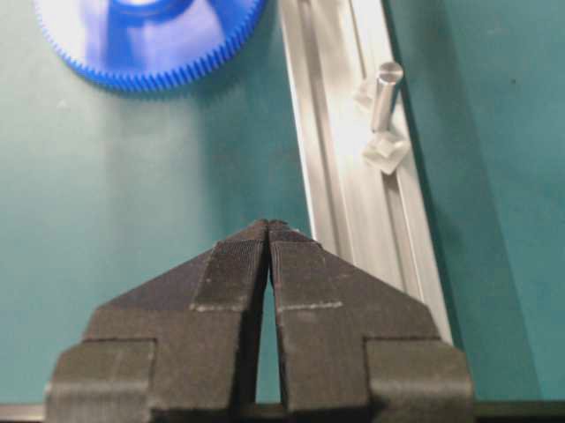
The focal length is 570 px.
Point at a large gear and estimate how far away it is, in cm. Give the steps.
Position in the image: (124, 44)
Endpoints: (54, 45), (241, 45)
Size in pixels = 241 - 54 = 187 px
Physical size ≈ 12.1 cm
Depth = focal length * physical size / size in pixels = 570 * 12.1 / 187 = 36.9 cm
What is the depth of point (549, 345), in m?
0.29
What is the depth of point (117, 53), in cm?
35.3
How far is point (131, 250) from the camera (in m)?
0.33
